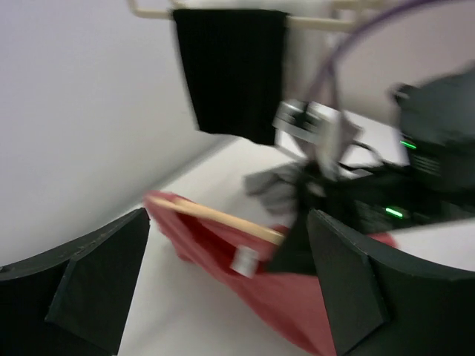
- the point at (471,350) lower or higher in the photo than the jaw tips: lower
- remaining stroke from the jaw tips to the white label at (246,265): 5.3 cm
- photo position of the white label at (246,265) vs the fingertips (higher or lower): lower
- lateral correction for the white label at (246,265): right
